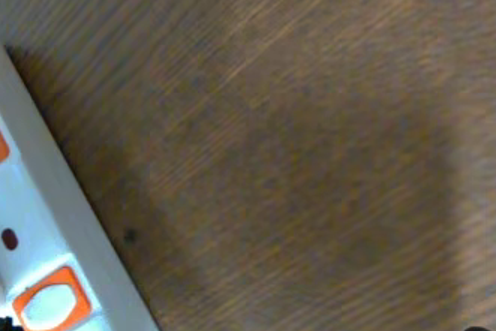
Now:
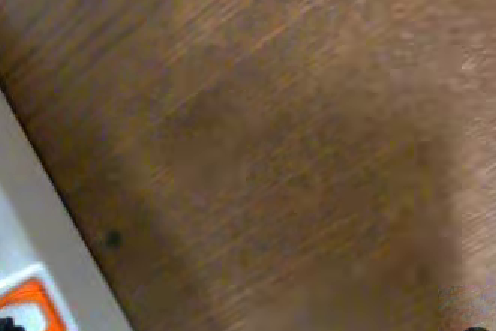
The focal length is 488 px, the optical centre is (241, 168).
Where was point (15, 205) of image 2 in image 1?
[52, 209]
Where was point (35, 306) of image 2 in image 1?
[67, 287]
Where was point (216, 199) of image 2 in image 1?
[208, 200]
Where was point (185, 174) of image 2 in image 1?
[183, 180]
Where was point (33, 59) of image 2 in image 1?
[67, 92]
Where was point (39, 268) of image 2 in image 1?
[70, 258]
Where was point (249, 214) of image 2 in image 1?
[234, 211]
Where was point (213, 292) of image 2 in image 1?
[209, 277]
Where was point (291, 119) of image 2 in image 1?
[263, 132]
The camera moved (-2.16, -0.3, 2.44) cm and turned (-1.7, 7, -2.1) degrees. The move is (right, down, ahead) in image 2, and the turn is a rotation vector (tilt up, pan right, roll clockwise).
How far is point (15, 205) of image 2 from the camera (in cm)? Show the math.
In image 1: (52, 209)
Lens distortion: small
With the camera's turn undone = (52, 209) rotated by (1.7, -7, 2.1) degrees = (-21, 188)
Shift in x = -21 - 15 = -36 px
Pixels from centre = -21 - 241 = -262 px
Depth = (focal length * move right - pixels from centre * move ahead) / shift = (488 * (-2.16) - (-262) * 2.44) / (-36) = (-1054.08 - (-639.28)) / (-36) = -414.8 / (-36) = 11.5 cm
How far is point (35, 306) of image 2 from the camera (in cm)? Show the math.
In image 1: (67, 287)
Lens distortion: small
With the camera's turn undone = (67, 287) rotated by (1.7, -7, 2.1) degrees = (-6, 270)
Shift in x = -6 - 35 = -41 px
Pixels from centre = -6 - 241 = -247 px
Depth = (focal length * move right - pixels from centre * move ahead) / shift = (488 * (-2.16) - (-247) * 2.44) / (-41) = (-1054.08 - (-602.68)) / (-41) = -451.4 / (-41) = 11.0 cm
